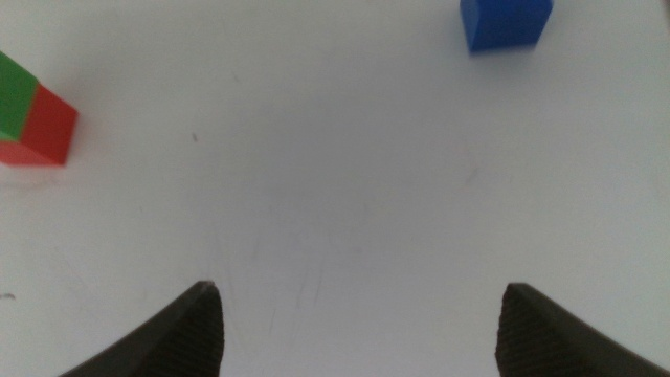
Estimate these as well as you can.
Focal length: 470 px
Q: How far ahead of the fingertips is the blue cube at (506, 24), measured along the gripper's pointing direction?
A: 26.0 cm or so.
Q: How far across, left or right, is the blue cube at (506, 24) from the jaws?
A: About 11.4 cm right.
